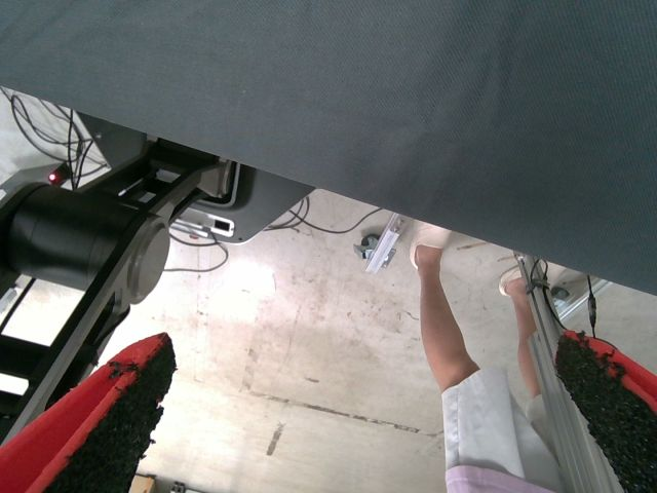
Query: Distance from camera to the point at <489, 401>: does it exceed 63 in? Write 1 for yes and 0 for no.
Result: 0
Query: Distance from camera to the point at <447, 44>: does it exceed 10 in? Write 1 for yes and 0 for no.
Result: 0
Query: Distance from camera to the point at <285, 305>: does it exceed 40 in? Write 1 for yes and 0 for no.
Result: 1
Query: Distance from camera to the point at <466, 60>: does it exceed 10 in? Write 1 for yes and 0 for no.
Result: 0
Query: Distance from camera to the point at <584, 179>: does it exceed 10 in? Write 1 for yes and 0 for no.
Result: 0
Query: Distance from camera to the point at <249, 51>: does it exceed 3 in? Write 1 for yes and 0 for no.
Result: 1
